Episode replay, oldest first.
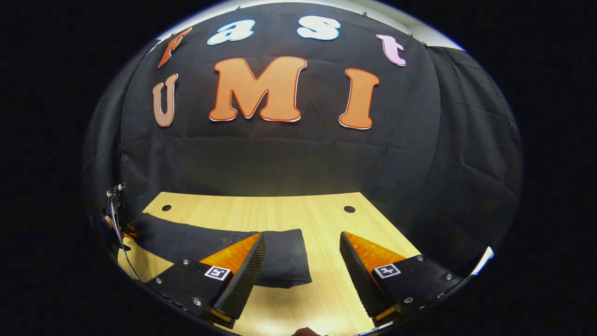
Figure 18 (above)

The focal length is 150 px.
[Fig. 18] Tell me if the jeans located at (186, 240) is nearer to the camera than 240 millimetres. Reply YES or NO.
NO.
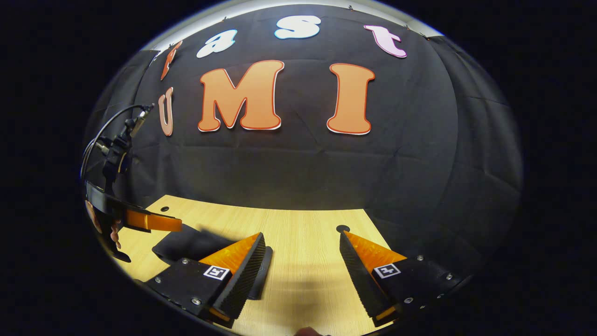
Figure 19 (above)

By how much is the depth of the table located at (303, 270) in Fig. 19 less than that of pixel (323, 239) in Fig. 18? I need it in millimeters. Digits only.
110
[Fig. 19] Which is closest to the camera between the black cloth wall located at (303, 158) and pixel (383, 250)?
pixel (383, 250)
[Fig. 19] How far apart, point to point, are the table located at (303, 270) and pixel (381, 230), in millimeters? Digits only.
472
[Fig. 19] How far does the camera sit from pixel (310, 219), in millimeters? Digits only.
568
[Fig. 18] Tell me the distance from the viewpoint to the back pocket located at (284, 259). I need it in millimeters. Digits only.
310
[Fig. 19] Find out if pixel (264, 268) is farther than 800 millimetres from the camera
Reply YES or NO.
NO.
